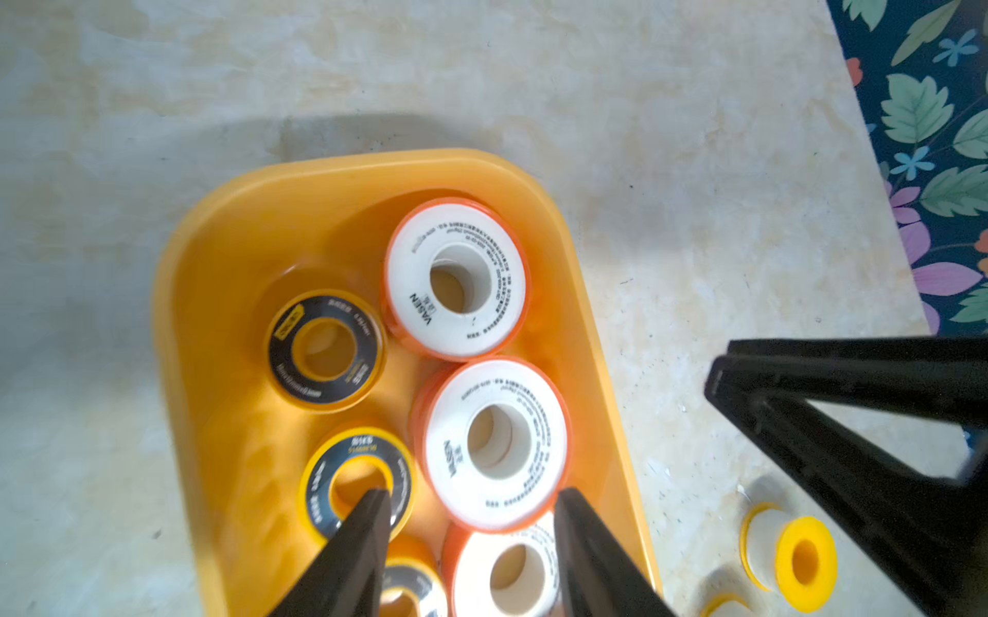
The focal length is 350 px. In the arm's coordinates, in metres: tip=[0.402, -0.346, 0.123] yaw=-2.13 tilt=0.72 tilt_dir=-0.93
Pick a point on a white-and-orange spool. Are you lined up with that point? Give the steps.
White-and-orange spool: pixel (787, 545)
Where the gripper would land if lowered straight down: (439, 462)
Gap right in the image ~ 0.250 m
Gap up in the image ~ -0.073 m
Image right, in the arm's axes = (cos(yaw), sin(yaw)) = (cos(-2.13), sin(-2.13)) = (-0.531, -0.848)
Image up, in the arm's axes = (-sin(yaw), cos(yaw)) = (0.848, -0.531)
Move = gap right * image right + gap up * image up = 0.250 * (-0.531, -0.848) + (-0.073) * (0.848, -0.531) = (-0.195, -0.173) m
Target = tip + move = (0.402, -0.346) + (-0.195, -0.173) = (0.207, -0.519) m
Distance to move = sqrt((-0.195)**2 + (-0.173)**2) = 0.261 m
Lined up (within 0.02 m)? 0.261 >= 0.02, so no
